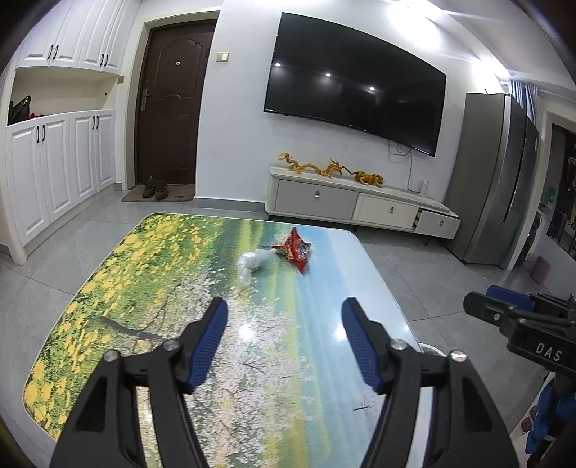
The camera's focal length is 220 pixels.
Question: Which is nearer in depth, the spot at (161, 391) or the spot at (358, 168)?
Answer: the spot at (161, 391)

Question: Can you tell if the spot at (312, 371) is closer to the camera than the spot at (308, 75)?
Answer: yes

Question: How far from the camera would you say the spot at (448, 184) is in m?
Answer: 1.81 metres

Question: Which one is farther, camera-wise: the spot at (294, 103) or the spot at (102, 190)?
Answer: the spot at (102, 190)

Question: Give the 3D distance separating the spot at (358, 168) and the spot at (448, 184). Use m.
Answer: 1.12 metres

